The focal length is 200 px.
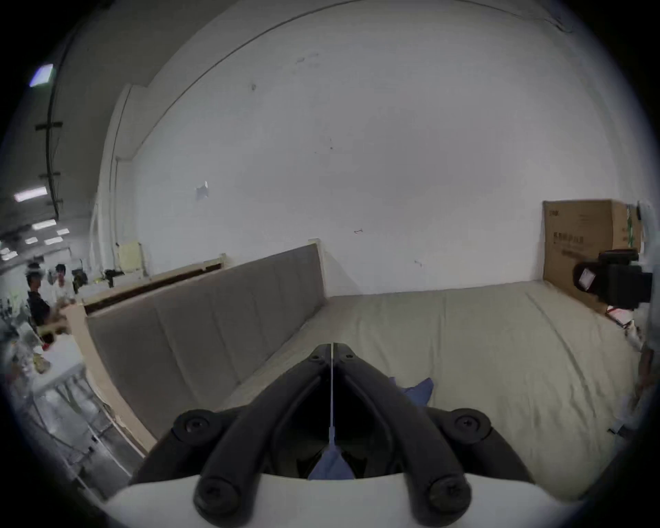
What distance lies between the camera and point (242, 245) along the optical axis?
57.60 inches

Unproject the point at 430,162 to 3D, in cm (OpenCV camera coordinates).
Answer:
(56.6, -57.9, 91.8)

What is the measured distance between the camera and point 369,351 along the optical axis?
2.033 ft

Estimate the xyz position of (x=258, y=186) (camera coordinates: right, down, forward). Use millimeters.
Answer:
(-530, -581, 1306)

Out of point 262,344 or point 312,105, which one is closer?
point 262,344

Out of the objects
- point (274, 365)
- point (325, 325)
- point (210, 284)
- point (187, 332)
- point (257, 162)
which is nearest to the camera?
point (187, 332)

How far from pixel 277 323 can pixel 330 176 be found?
0.898m

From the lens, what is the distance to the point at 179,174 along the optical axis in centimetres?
160.3

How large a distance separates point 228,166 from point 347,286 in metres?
1.371

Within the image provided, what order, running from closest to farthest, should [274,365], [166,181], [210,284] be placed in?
[210,284] → [274,365] → [166,181]

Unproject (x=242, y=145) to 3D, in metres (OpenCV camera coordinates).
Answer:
(-0.699, -0.958, 1.275)

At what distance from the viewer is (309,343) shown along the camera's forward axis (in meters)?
0.734

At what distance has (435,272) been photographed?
104.4 cm

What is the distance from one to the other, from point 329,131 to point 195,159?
4.709 feet

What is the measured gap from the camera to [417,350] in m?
0.566

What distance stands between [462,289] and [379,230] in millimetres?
611

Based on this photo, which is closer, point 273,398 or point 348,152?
point 273,398

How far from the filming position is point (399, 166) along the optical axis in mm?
983

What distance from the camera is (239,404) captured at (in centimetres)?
41.9

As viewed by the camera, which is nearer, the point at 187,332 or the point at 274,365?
the point at 187,332

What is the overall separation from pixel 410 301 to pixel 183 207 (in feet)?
7.445

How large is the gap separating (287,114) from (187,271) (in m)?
1.333

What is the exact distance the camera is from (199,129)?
1394 millimetres
